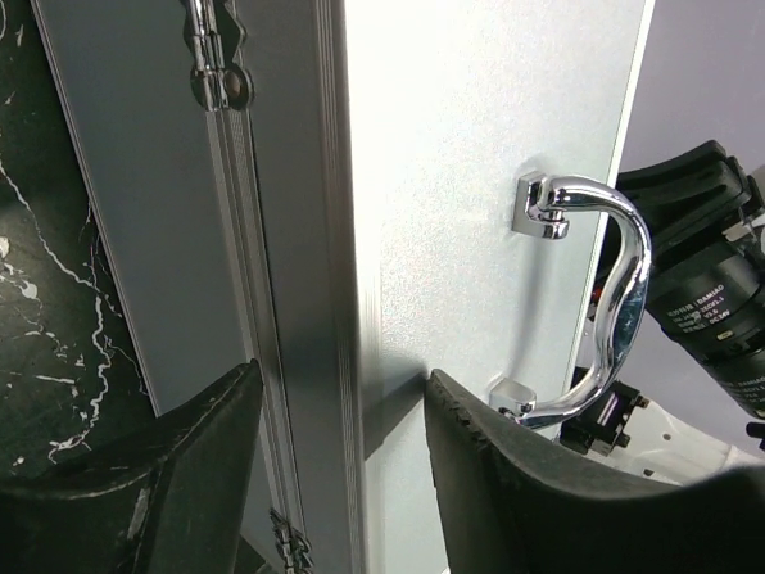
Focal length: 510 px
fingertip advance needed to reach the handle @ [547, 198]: 0.035 metres
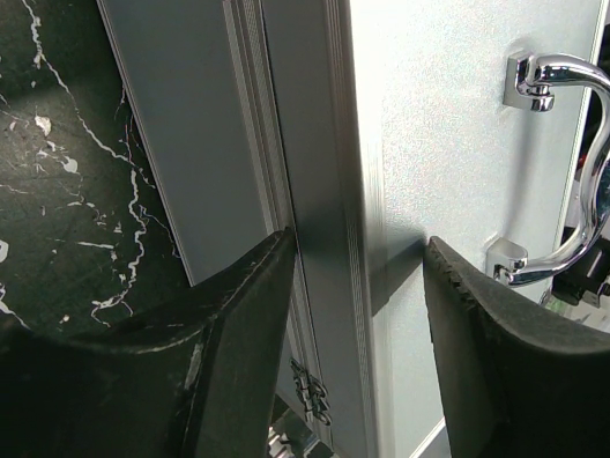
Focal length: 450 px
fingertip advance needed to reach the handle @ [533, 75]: 0.040 metres
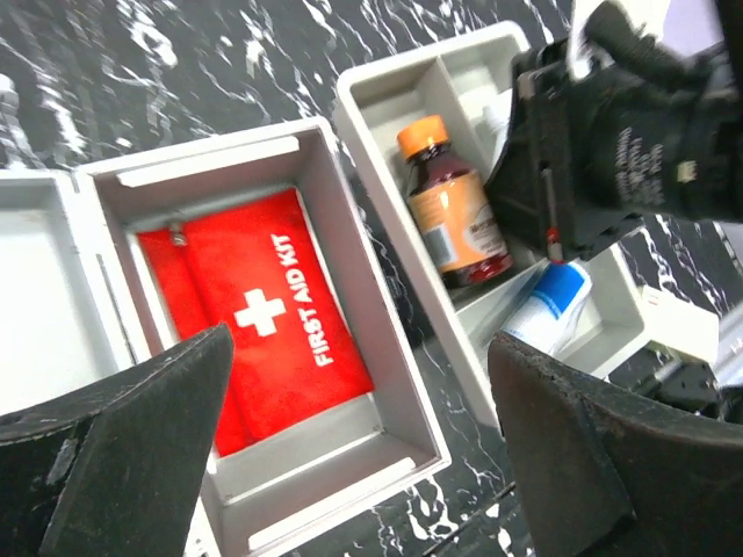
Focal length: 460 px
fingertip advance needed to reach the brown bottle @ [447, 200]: 0.121 metres
